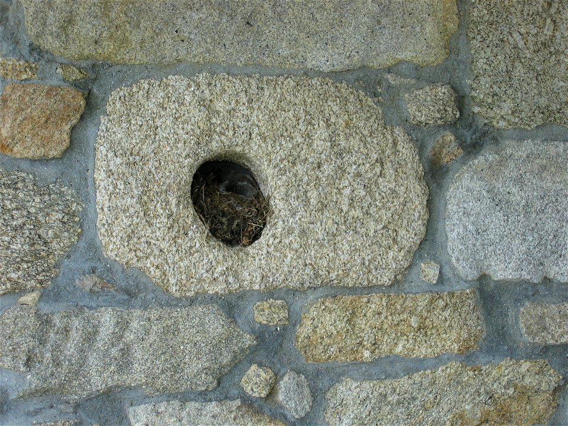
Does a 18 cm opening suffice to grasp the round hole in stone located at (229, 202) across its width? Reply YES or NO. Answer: YES.
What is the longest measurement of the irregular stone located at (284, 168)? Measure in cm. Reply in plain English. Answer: The estimated length of the irregular stone located at (284, 168) is 49.6 cm.
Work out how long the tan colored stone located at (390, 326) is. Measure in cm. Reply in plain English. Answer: The longest visible dimension of the tan colored stone located at (390, 326) is 28.9 cm.
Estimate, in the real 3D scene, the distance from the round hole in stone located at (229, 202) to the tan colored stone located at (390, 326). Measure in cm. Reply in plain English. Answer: Between the round hole in stone located at (229, 202) and the tan colored stone located at (390, 326), the distance is 31.7 cm.
